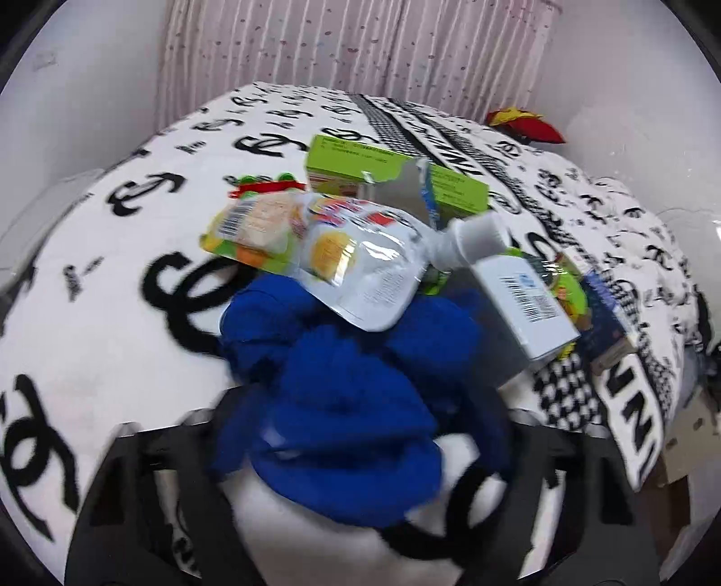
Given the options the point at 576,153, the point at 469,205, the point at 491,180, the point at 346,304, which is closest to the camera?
the point at 346,304

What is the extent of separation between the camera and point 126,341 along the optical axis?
0.379 feet

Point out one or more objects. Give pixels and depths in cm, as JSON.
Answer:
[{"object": "bright blue cloth", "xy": [342, 405], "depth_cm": 7.7}]

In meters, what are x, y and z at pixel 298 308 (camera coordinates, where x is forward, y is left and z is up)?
(0.092, 0.022, -0.005)

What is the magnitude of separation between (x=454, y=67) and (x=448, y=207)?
2269 mm

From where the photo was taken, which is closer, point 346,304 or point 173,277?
point 346,304

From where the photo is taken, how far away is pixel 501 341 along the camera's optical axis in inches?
4.32

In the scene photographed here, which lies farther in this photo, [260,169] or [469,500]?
[260,169]

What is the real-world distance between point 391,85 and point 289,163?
6.435ft

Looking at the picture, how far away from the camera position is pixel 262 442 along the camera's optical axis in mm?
75

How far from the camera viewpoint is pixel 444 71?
157.1 cm

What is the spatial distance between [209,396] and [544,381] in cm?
21.4

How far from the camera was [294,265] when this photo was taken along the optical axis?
0.110 m

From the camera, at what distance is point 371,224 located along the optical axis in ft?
0.344

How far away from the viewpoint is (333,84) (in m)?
1.616

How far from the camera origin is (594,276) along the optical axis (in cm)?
18.8

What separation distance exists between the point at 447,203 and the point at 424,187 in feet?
0.151

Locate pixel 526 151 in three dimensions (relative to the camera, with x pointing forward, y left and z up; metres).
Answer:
(0.862, -0.650, 0.565)
